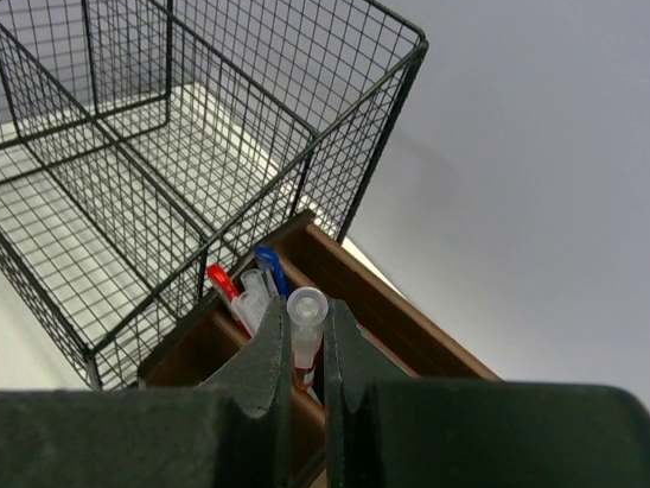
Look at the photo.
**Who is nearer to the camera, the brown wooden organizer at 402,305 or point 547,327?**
brown wooden organizer at 402,305

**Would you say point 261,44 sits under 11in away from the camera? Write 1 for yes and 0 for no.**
0

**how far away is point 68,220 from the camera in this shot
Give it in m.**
0.402

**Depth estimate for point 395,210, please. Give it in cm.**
42.0

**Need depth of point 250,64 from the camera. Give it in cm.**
47.4

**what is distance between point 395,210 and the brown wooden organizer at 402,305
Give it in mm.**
163

